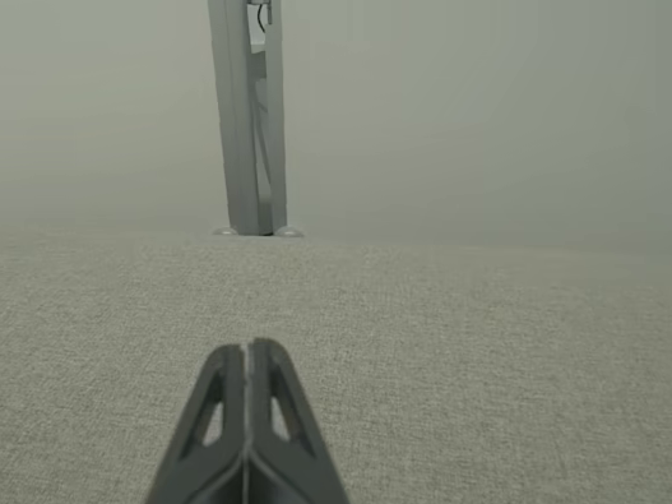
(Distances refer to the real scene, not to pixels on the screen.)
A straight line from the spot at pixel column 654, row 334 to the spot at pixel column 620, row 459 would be 0.091 metres long.
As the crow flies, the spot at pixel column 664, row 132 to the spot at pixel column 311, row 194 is 0.341 metres.
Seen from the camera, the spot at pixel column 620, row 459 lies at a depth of 0.233 metres.
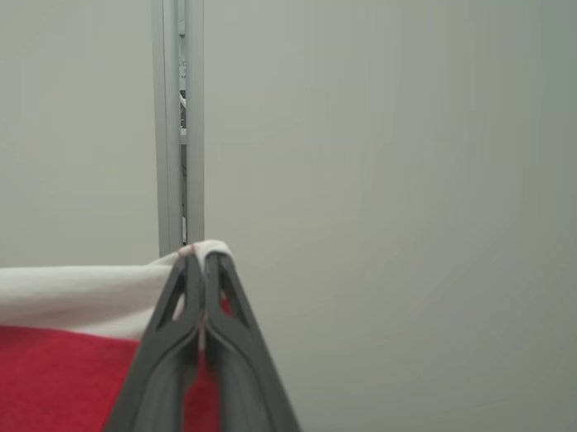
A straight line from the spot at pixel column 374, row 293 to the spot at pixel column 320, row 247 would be 0.095 metres long.
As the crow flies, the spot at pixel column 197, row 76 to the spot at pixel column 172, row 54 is 0.049 metres.
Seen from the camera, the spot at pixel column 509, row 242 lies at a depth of 0.566 metres.
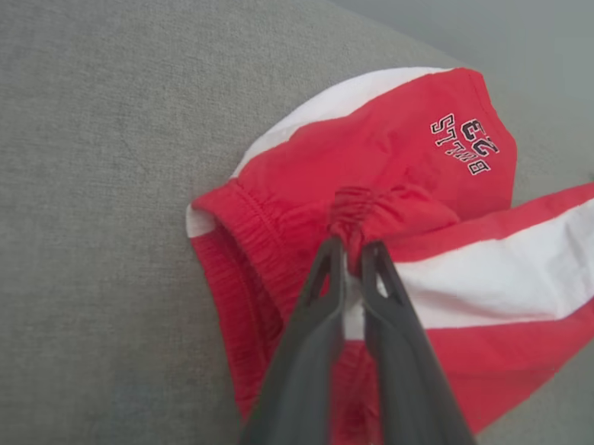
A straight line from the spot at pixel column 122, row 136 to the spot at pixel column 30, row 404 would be 0.117 metres long.
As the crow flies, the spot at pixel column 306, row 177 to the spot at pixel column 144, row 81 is 0.101 metres.
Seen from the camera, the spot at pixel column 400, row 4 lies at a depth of 0.599 metres.
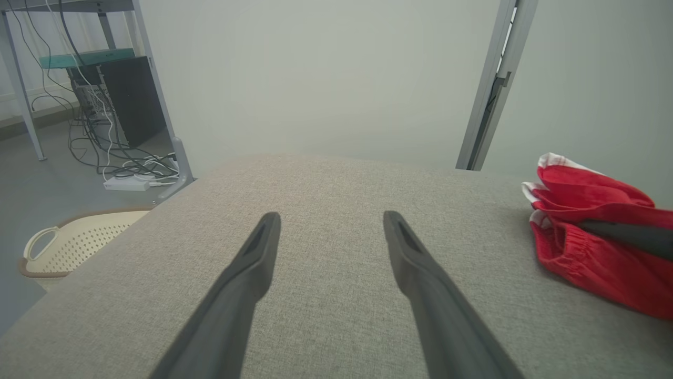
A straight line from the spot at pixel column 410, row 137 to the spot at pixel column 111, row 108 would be 1.478 metres long.
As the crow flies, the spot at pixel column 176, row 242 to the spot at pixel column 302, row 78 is 0.561 metres.
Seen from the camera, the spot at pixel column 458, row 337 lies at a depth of 0.057 metres.
